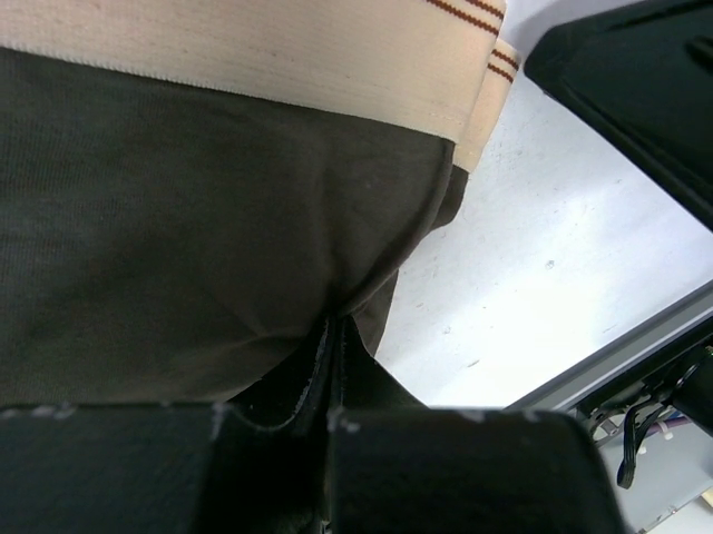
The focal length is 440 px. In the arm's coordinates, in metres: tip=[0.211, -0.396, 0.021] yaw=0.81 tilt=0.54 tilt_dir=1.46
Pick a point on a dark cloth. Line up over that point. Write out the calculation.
Dark cloth: at (184, 225)
Going straight down, the gripper lands at: (339, 322)
Gap right in the picture ≈ -0.041 m
Gap up in the picture ≈ 0.046 m
Picture right, in the arm's axes = (cos(yaw), sin(yaw)) = (cos(0.81), sin(0.81)) = (0.689, 0.724)
Picture up, in the arm's axes = (-sin(yaw), cos(yaw)) = (-0.724, 0.689)
Move = gap right × picture right + gap up × picture up = -0.041 × (0.689, 0.724) + 0.046 × (-0.724, 0.689) = (-0.062, 0.002) m
Goal = tip + move = (0.211, -0.396) + (-0.062, 0.002) = (0.149, -0.394) m
Length of the move = √((-0.062)² + 0.002²) = 0.062 m
Already lined up (within 0.02 m)? 0.062 ≥ 0.02, so no
